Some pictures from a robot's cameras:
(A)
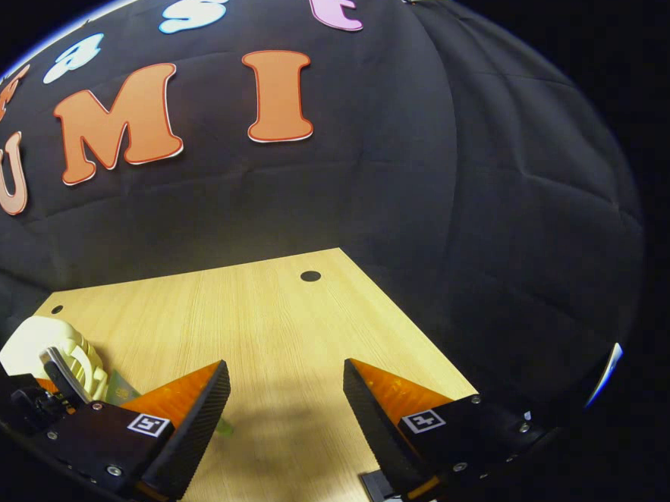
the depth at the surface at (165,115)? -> 37.6 cm
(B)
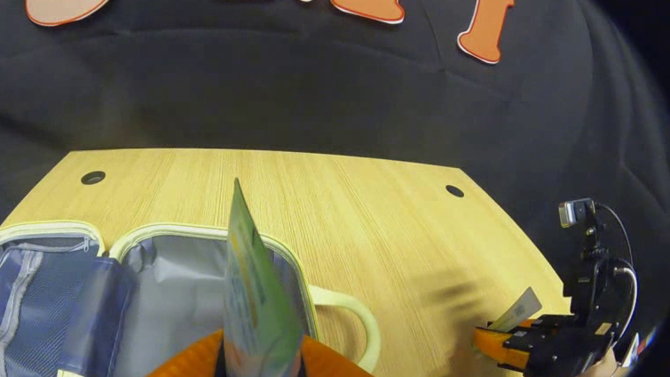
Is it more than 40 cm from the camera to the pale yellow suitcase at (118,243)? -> No
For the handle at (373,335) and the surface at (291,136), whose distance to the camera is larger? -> The surface at (291,136)
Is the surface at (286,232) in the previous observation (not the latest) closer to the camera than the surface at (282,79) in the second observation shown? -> No
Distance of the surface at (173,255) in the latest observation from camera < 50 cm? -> Yes
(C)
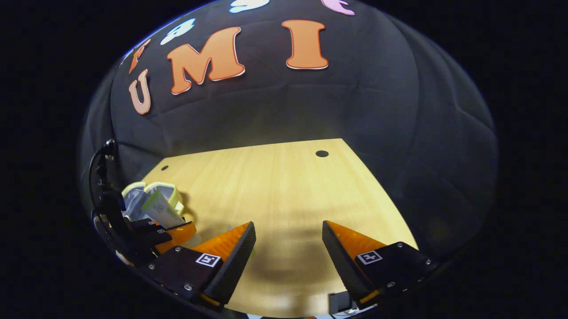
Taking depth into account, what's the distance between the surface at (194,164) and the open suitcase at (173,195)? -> 31.7 cm
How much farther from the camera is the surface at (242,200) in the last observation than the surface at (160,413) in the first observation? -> 32.7 cm
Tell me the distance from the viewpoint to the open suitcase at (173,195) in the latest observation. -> 33.3 cm
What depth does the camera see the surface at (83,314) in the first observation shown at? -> 38.1 cm
